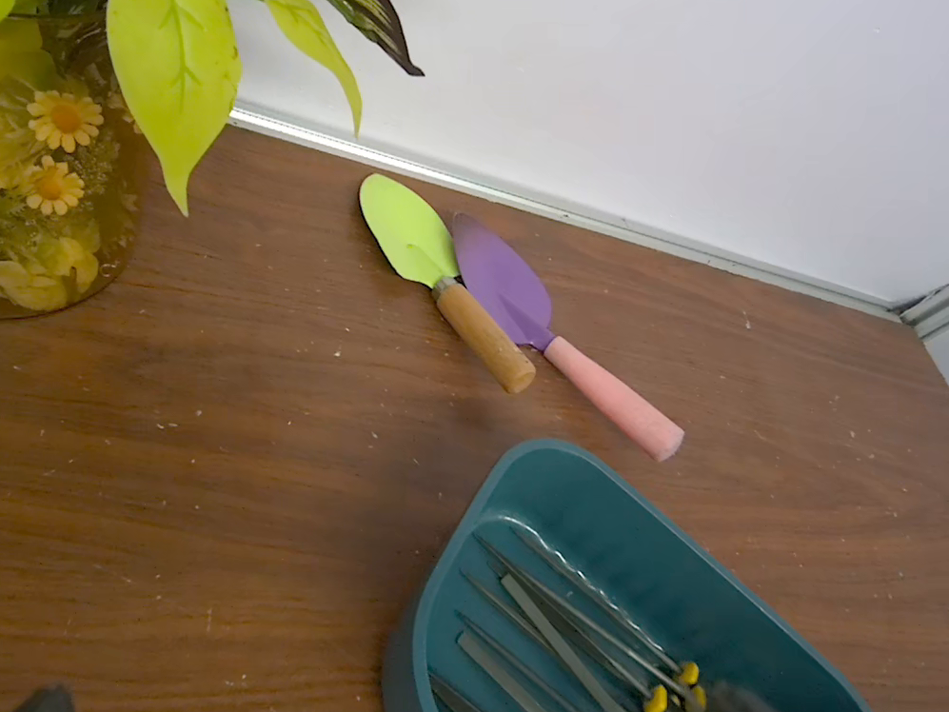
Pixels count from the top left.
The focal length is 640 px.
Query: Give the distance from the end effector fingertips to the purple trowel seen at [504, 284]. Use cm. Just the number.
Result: 39.9
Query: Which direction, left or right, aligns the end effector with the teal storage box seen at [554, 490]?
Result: right
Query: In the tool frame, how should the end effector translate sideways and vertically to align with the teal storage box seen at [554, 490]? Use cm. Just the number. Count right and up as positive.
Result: (9.4, -13.8)
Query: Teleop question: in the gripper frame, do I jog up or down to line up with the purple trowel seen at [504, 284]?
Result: down
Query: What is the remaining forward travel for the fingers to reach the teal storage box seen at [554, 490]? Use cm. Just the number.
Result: 21.4
